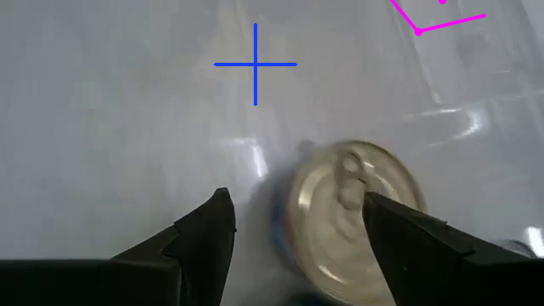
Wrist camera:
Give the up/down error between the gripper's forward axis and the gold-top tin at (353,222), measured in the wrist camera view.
2.6 centimeters down
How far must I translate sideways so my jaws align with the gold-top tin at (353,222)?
3.0 centimeters to the right
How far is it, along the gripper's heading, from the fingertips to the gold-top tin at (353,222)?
About 2.5 centimeters
